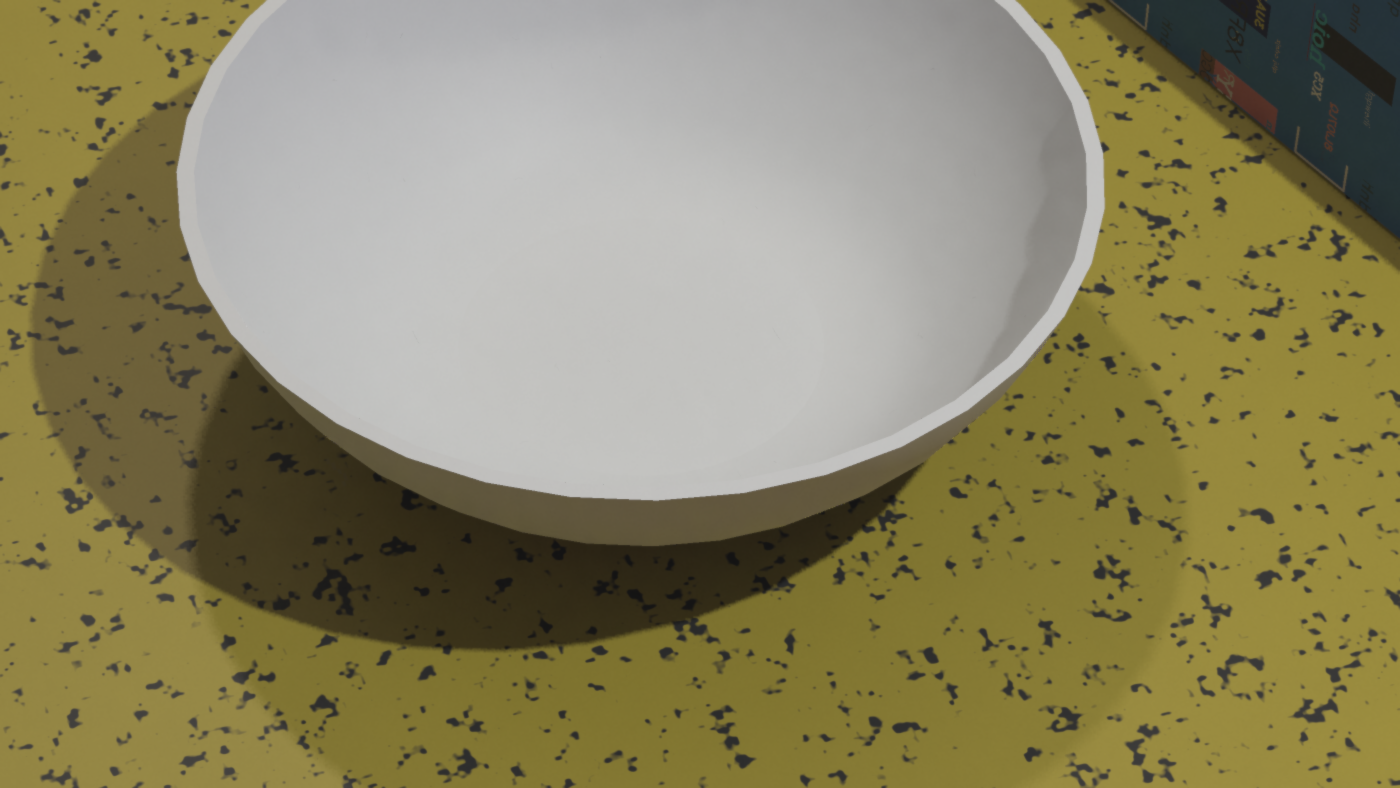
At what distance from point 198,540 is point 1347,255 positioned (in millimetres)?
222

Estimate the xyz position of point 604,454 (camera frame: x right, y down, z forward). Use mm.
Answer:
(-17, 11, 777)

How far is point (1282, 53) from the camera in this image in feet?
2.719

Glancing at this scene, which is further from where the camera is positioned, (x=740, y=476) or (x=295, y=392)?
(x=740, y=476)

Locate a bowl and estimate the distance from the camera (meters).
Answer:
[641, 243], 0.815 meters

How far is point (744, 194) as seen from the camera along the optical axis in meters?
0.823

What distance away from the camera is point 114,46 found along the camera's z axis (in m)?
0.859

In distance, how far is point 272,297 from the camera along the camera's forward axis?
0.773 meters

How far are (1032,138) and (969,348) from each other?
0.042m

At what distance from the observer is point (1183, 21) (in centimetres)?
85.2

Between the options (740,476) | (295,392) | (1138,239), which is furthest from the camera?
(1138,239)

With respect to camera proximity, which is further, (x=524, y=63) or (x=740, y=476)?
(x=524, y=63)

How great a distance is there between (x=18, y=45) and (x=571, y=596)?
18.2 cm

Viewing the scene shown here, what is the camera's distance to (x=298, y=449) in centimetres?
78.3

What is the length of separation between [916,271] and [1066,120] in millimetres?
43

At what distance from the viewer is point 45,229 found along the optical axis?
0.822 metres

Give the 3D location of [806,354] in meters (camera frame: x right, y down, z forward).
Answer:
(0.019, -0.007, 0.795)

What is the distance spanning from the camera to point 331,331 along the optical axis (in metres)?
0.783
